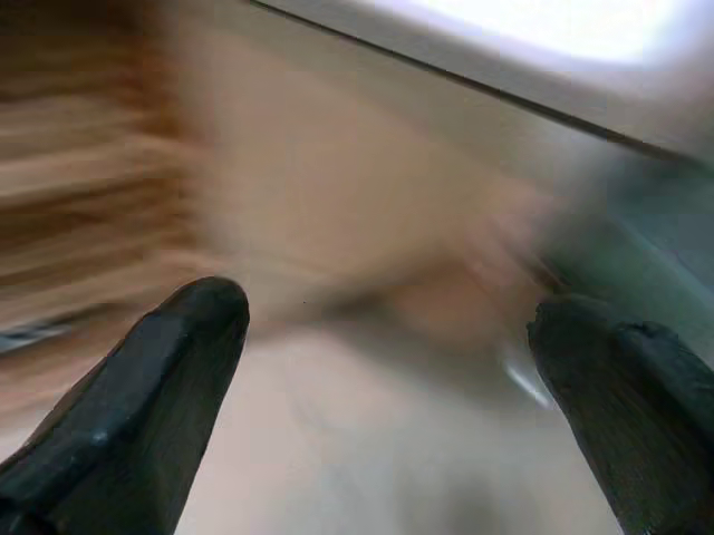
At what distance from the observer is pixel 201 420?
7.6cm

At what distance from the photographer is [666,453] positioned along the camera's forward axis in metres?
0.06

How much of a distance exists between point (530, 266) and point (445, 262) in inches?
6.53

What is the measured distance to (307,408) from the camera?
0.82m

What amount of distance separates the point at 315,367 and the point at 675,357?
0.83 metres

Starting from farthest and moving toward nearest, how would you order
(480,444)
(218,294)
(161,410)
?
(480,444) → (218,294) → (161,410)

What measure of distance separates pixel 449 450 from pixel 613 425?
81.6cm

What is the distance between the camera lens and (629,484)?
71 mm

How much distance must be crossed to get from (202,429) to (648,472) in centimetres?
7.1

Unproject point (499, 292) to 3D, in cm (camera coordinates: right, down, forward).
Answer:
(30.5, 6.4, 98.6)

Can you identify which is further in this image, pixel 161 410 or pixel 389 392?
pixel 389 392

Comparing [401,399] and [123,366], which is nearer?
[123,366]

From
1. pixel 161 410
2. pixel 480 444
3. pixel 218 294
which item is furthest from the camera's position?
pixel 480 444

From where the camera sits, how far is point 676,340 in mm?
72

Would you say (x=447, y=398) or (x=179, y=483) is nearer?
(x=179, y=483)

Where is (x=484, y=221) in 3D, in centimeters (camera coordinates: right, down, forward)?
(22.5, -7.6, 81.2)

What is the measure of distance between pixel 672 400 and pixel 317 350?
83.8cm

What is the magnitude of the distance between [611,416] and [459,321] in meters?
0.88

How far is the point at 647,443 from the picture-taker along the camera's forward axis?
0.07 metres

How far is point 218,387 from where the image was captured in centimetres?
8.5

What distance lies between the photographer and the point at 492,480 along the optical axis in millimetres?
805

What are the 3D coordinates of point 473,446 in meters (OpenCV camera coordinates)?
(0.208, 0.336, 0.822)

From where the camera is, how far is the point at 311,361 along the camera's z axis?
866 millimetres
